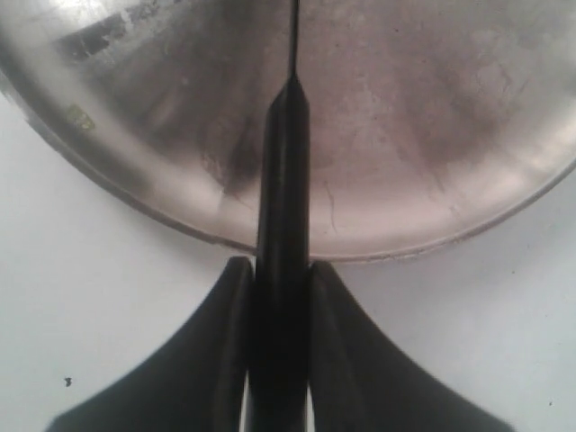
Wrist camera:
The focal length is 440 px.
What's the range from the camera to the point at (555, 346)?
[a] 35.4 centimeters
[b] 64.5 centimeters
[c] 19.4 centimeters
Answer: c
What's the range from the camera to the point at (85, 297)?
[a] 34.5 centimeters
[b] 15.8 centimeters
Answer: b
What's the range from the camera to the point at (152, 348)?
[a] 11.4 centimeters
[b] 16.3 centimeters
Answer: b
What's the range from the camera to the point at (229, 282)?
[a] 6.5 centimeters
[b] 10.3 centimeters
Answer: b
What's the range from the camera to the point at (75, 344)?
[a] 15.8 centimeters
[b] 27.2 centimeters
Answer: a
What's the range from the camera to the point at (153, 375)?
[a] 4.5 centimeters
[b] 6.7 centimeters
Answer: b
